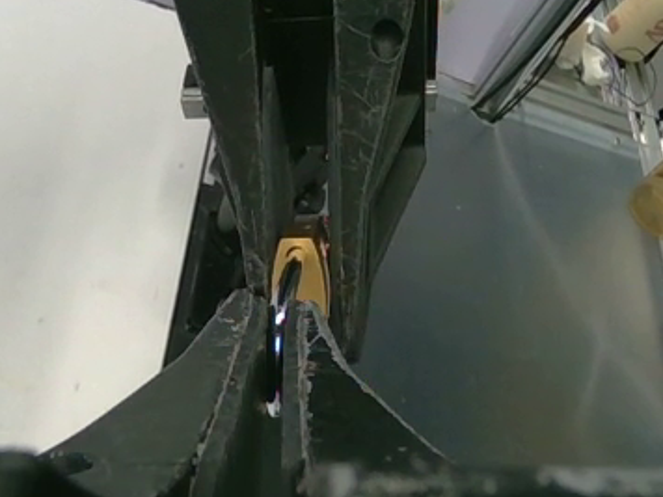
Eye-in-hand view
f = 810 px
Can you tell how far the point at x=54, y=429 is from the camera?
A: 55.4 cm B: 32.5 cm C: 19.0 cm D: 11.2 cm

A

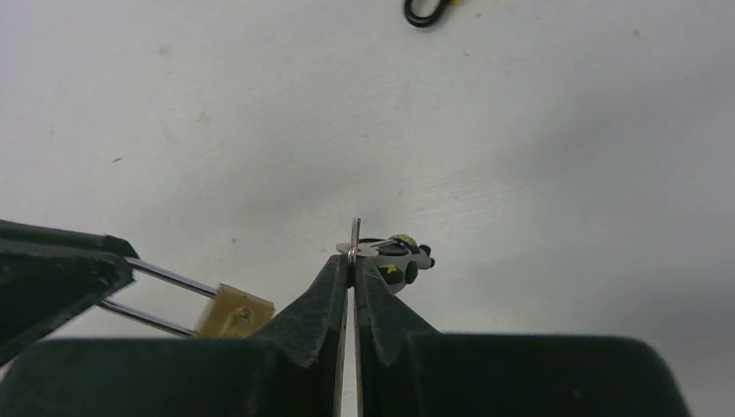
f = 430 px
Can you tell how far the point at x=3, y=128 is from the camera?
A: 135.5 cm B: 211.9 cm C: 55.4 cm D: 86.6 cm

C

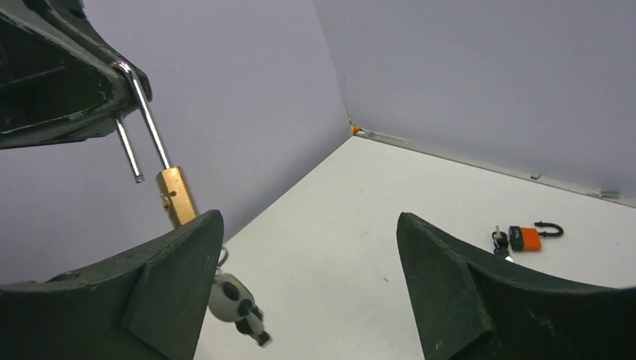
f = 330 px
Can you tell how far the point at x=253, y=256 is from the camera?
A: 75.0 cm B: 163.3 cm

A

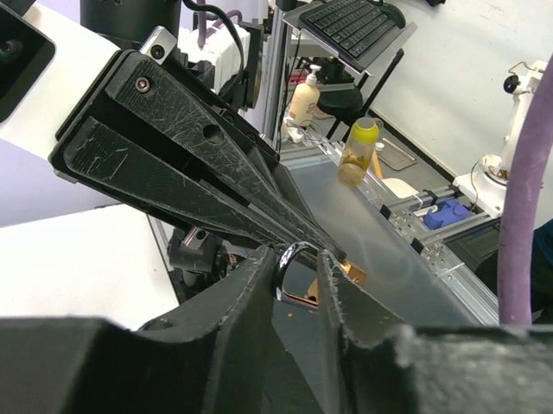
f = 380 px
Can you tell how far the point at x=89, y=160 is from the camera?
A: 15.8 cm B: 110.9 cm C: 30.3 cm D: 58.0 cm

A

